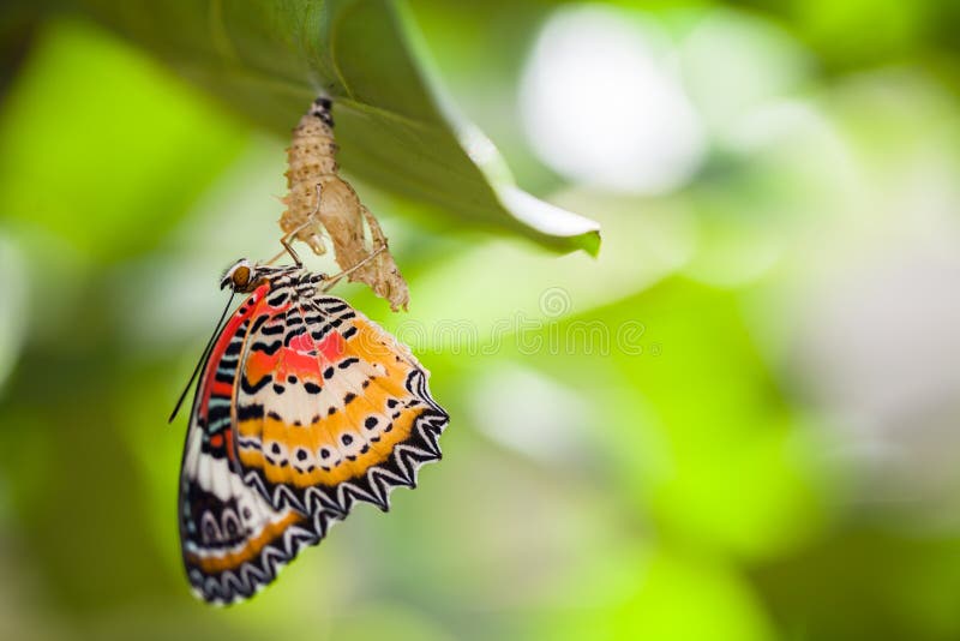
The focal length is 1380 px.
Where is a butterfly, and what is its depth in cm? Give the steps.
Location: (293, 430)
Endpoints: (216, 603), (348, 305)
Apparent size = √((348 - 216)² + (603 - 305)²) = 326 px
True size ≈ 4.4 cm
Distance = focal length · true size / apparent size = 1380 · 4.4 / 326 = 18.6 cm
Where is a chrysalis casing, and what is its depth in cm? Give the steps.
Location: (335, 208)
Endpoints: (294, 129), (393, 309)
Apparent size = √((393 - 294)² + (309 - 129)²) = 205 px
True size ≈ 2.5 cm
Distance = focal length · true size / apparent size = 1380 · 2.5 / 205 = 16.8 cm
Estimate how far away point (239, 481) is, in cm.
19.2
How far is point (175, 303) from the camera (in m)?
0.234
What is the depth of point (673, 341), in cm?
26.5
